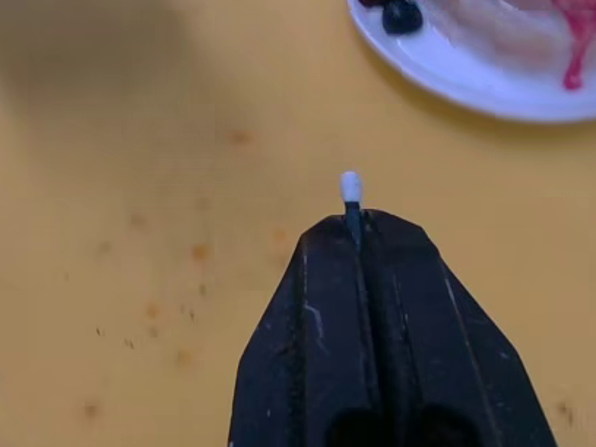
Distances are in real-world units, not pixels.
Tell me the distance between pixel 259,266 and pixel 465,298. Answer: Approximately 3.4 inches.
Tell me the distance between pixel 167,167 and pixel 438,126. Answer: Approximately 3.4 inches.
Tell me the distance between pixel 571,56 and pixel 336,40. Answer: Approximately 3.1 inches.
